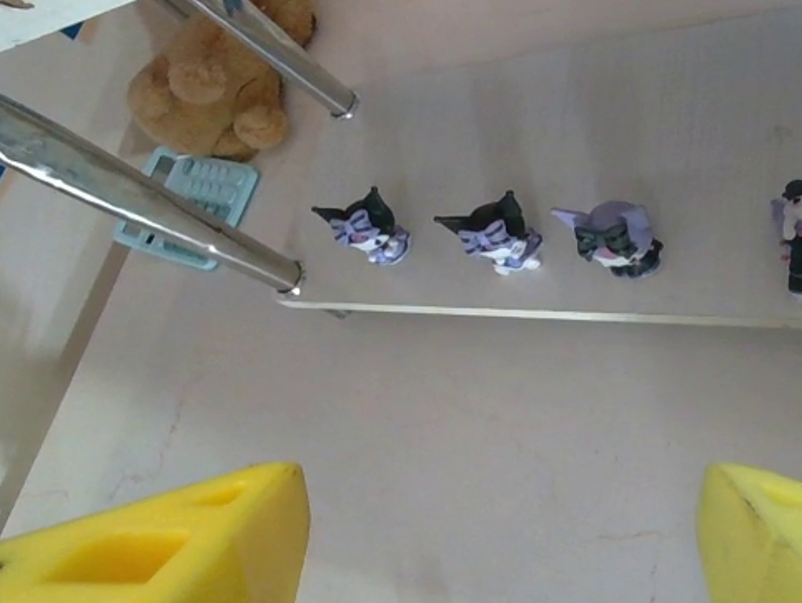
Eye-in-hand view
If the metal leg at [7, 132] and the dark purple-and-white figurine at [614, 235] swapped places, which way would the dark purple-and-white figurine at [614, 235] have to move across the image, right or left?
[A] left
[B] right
[A]
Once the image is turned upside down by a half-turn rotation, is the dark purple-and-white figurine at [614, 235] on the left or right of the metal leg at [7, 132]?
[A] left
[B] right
[A]
